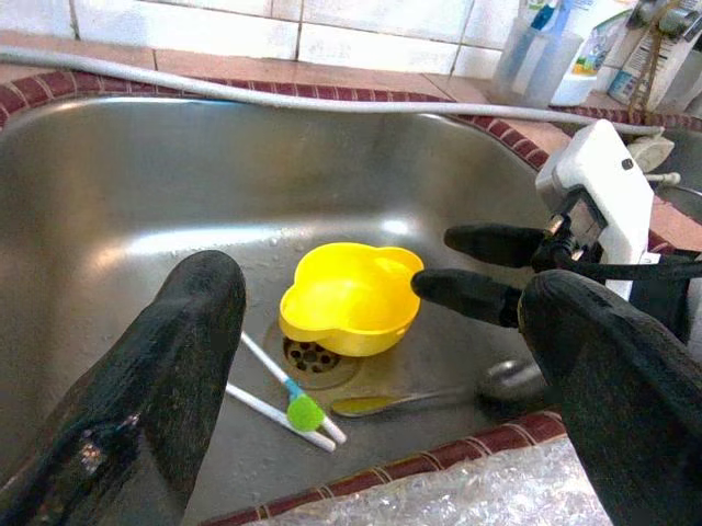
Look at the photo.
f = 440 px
<question>In OpenGL-style texture coordinates with v = 0 at the bottom of the image, which has the smaller v, the green blob at (305, 415) or the yellow cup at (352, 301)?</question>
<answer>the green blob</answer>
<question>A scan reads the image's pixels row by row starting from the bottom. Which does it reach first, the green blob at (305, 415) or the yellow cup at (352, 301)?</question>
<answer>the green blob</answer>
